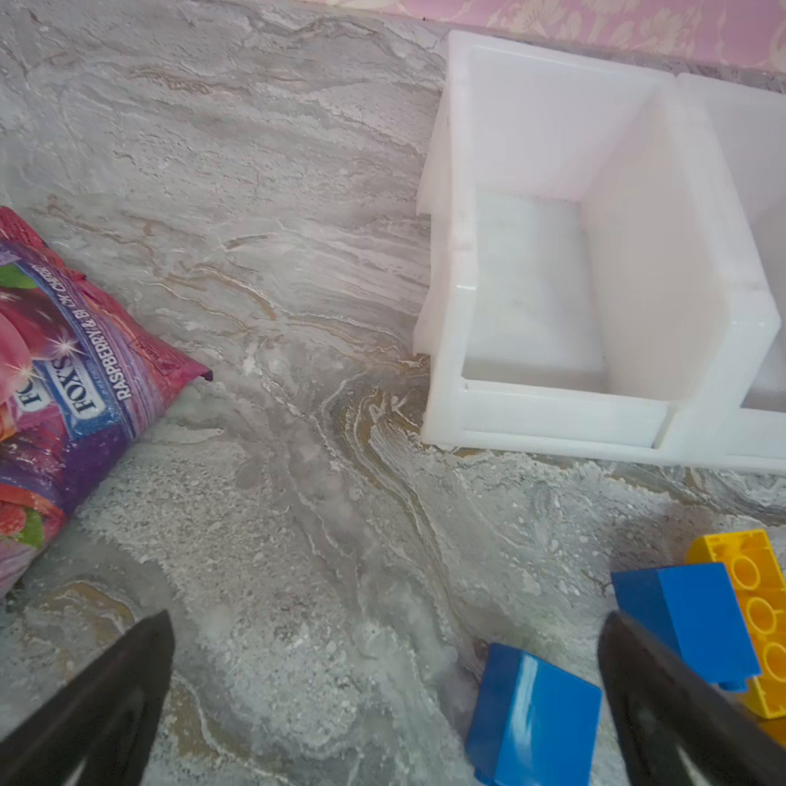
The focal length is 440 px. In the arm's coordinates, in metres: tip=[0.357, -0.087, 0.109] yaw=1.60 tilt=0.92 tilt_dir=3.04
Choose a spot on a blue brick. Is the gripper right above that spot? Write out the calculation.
Blue brick: at (536, 715)
Where the gripper would land: (347, 622)
Error right in the picture ≈ 0.063 m
Error up in the picture ≈ -0.027 m
Picture right, in the arm's axes = (cos(yaw), sin(yaw)) = (cos(1.60), sin(1.60)) = (-0.029, 1.000)
Picture up, in the arm's axes = (-sin(yaw), cos(yaw)) = (-1.000, -0.029)
Move = error right · picture right + error up · picture up = 0.063 · (-0.029, 1.000) + (-0.027) · (-1.000, -0.029) = (0.025, 0.064) m
Goal = tip + move = (0.357, -0.087) + (0.025, 0.064) = (0.382, -0.023) m
Length of the move = √(0.025² + 0.064²) = 0.069 m
Lined up (within 0.02 m)? 0.069 ≥ 0.02, so no
